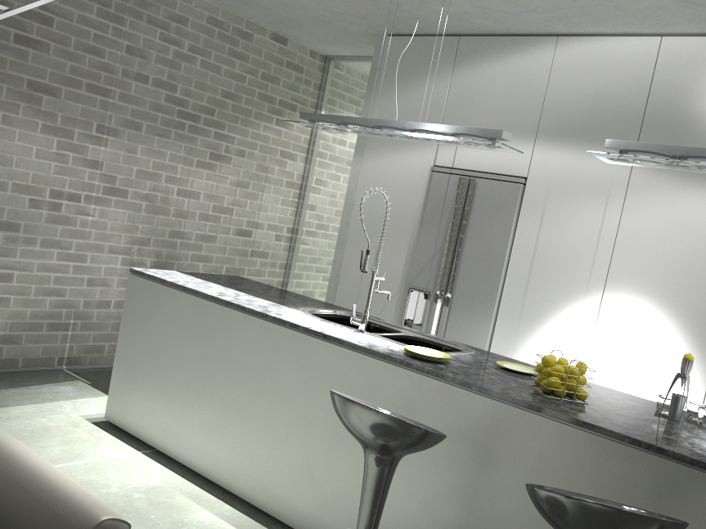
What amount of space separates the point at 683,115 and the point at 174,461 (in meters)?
3.59

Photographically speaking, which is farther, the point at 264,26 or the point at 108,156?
the point at 264,26

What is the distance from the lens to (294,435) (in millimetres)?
3516

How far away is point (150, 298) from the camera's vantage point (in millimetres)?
4279

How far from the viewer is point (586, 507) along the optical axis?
195 centimetres

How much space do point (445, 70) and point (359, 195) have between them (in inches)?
45.5

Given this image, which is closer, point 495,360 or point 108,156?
point 495,360

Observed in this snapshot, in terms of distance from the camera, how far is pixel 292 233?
708cm

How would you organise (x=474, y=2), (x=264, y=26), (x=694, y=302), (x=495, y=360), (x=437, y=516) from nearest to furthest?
(x=437, y=516) → (x=495, y=360) → (x=694, y=302) → (x=474, y=2) → (x=264, y=26)

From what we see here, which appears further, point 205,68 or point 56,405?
point 205,68

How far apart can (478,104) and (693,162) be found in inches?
92.4

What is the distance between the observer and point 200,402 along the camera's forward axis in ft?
13.0

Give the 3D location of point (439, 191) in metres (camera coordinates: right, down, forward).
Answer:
(0.63, -0.53, 5.28)

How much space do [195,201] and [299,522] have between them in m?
3.35

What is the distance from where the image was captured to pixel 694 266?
13.9 feet

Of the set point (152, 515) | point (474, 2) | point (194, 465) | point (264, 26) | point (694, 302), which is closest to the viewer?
point (152, 515)

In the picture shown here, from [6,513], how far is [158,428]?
232cm

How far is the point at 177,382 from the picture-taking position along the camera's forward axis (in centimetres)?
407

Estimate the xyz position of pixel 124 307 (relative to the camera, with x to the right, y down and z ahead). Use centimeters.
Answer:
(-140, 27, 443)

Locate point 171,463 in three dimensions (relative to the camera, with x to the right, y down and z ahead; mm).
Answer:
(-1017, 1114, 4036)

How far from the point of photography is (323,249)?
6829 mm

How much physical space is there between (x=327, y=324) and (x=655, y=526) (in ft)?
6.81

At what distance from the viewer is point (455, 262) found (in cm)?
513
